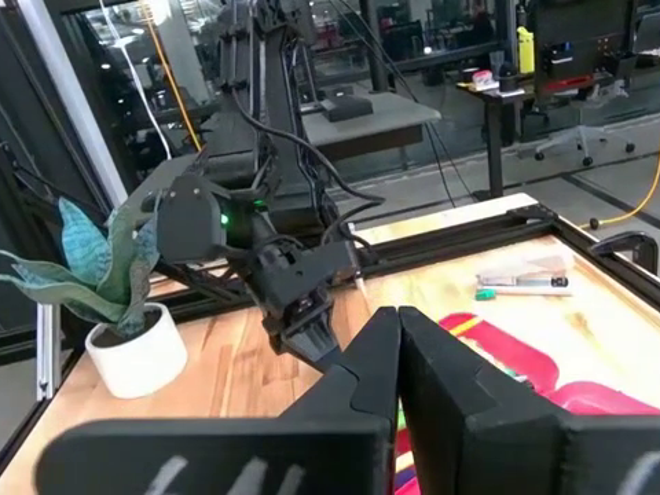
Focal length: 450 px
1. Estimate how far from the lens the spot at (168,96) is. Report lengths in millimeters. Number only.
3489
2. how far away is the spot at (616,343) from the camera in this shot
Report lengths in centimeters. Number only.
44.3
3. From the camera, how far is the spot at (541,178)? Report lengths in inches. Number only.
124.6
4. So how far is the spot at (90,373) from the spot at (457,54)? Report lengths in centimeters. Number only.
345.4
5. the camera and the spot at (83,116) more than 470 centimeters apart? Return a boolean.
False
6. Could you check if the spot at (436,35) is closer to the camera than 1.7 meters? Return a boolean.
False
